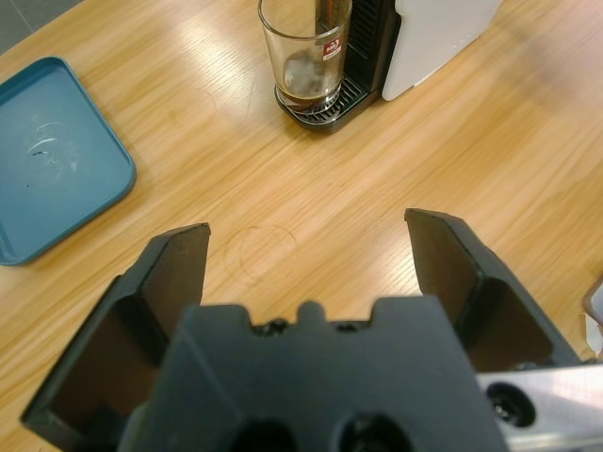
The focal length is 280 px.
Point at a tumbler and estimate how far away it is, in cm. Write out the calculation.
Position in the image: (305, 56)
Edges: (269, 56), (345, 56)
Size in the image = 345 - 269 = 76 px
Real size ≈ 6.3 cm
Distance from the camera = focal length · real size / size in the image = 280 · 6.3 / 76 = 23.2 cm
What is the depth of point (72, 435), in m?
0.05
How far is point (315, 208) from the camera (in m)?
0.29
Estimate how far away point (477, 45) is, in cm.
33.8
